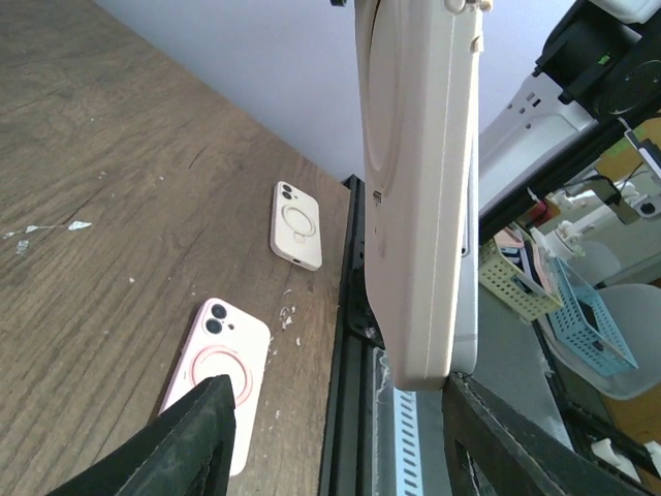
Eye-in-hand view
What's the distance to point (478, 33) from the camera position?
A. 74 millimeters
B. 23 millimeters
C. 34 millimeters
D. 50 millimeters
A

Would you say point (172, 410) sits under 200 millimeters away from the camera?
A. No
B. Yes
B

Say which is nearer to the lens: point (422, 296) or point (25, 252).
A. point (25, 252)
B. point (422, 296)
B

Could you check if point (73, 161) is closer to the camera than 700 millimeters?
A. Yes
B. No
A

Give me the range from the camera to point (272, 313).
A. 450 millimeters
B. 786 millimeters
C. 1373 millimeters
A

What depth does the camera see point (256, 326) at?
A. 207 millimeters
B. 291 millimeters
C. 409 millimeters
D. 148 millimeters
C

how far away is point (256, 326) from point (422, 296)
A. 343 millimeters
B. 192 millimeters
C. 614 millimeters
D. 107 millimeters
A

